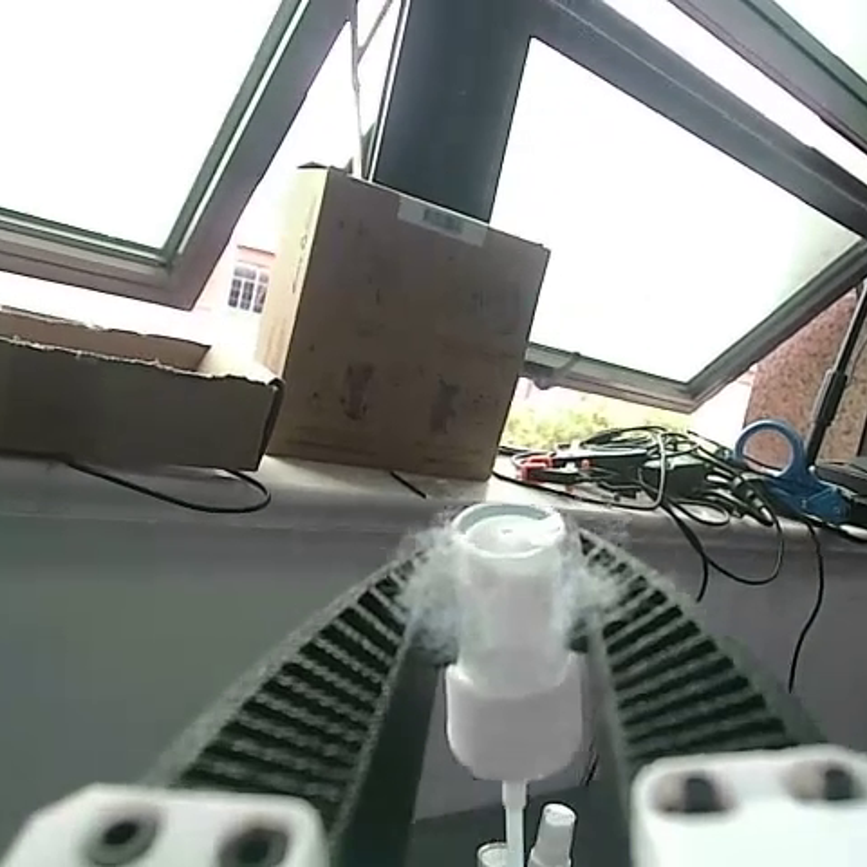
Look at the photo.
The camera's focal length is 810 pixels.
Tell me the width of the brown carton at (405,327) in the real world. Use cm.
About 19.7 cm across.
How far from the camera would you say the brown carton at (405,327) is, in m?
About 0.580 m.
